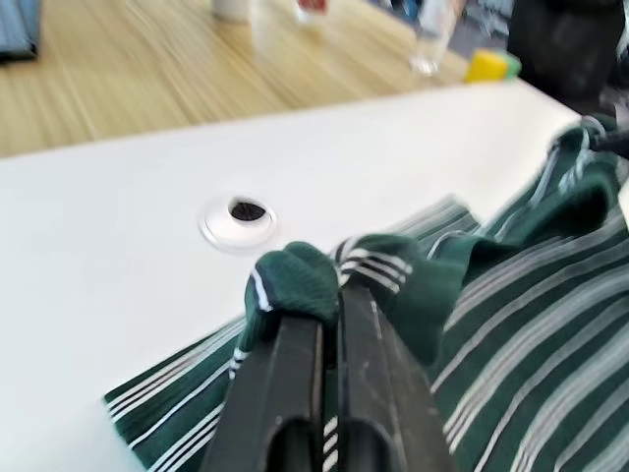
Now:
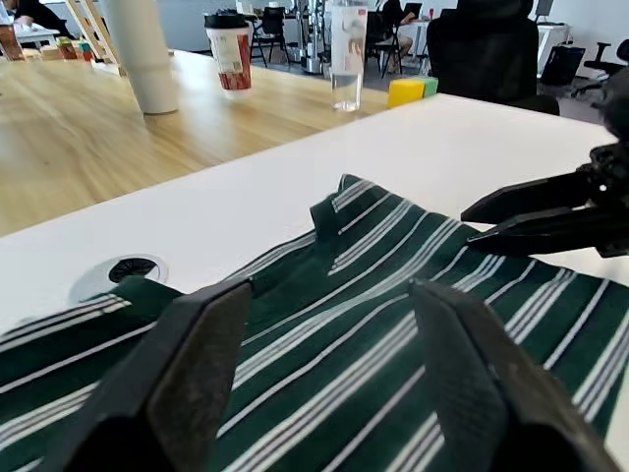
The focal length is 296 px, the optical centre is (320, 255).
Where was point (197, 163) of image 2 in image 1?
[273, 94]
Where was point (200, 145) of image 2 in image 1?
[277, 74]
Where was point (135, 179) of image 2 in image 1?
[218, 99]
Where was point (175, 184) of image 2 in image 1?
[262, 118]
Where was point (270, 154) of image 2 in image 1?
[349, 107]
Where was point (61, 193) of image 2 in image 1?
[148, 96]
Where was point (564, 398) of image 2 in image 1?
on the gripper
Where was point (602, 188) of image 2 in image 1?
out of view
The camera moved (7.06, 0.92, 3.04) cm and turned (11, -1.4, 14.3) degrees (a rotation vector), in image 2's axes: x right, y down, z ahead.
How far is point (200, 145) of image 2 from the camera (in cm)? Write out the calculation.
In image 1: (277, 74)
Lens distortion: small
Corrected for the turn = (277, 74) rotated by (-11, 1.4, -14.3) degrees = (255, 158)
Shift in x = 255 - 200 = 55 px
Pixels from centre = 255 - 320 = -65 px
Depth = (focal length · move right - pixels from centre · move ahead) / shift = (296 · 7.06 - (-65) · 3.04) / 55 = (2089.76 - (-197.6)) / 55 = 2287.36 / 55 = 41.6 cm
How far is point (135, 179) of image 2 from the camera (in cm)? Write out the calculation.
In image 1: (218, 99)
Lens distortion: small
Corrected for the turn = (218, 99) rotated by (-11, 1.4, -14.3) degrees = (207, 192)
Shift in x = 207 - 135 = 72 px
Pixels from centre = 207 - 320 = -113 px
Depth = (focal length · move right - pixels from centre · move ahead) / shift = (296 · 7.06 - (-113) · 3.04) / 72 = (2089.76 - (-343.52)) / 72 = 2433.28 / 72 = 33.8 cm
